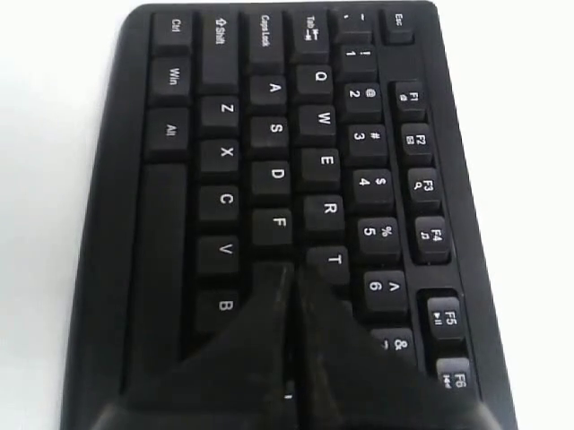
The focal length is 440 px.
For the tool tip to get to the keyboard near <275, 133>, move it 5 mm left, 37 mm up and 67 mm forward.
